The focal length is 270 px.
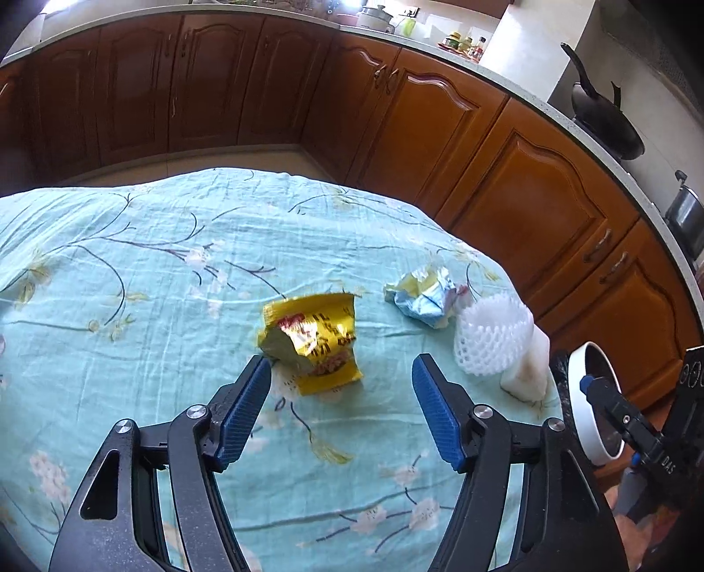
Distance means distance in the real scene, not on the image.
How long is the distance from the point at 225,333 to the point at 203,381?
38 mm

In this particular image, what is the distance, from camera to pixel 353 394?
176mm

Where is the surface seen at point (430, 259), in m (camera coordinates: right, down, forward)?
(0.105, -0.034, 0.299)

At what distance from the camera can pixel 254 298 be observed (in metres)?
0.197

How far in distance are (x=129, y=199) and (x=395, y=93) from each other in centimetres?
92.9

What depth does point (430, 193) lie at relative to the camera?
0.814m

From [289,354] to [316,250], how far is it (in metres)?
0.121

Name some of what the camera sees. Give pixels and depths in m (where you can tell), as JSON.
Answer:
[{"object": "block", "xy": [528, 370], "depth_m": 0.204}, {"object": "foam net", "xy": [493, 341]}, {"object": "yellow wrapper", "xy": [315, 341], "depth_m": 0.145}, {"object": "cloth-covered table", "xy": [132, 282], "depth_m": 0.166}, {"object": "white-rimmed bin", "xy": [579, 409]}]

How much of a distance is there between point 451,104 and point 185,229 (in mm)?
815

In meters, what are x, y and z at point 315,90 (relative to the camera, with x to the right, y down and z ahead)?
(-0.118, -1.003, 1.102)

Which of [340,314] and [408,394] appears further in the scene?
[408,394]

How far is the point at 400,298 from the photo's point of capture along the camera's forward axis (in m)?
0.229

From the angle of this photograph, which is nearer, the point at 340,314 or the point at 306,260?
the point at 340,314

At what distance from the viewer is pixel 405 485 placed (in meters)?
0.143

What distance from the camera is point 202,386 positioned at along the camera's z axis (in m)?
0.145

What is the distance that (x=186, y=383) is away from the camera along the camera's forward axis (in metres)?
0.142

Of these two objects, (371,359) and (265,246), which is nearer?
(371,359)

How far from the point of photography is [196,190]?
33.5 cm
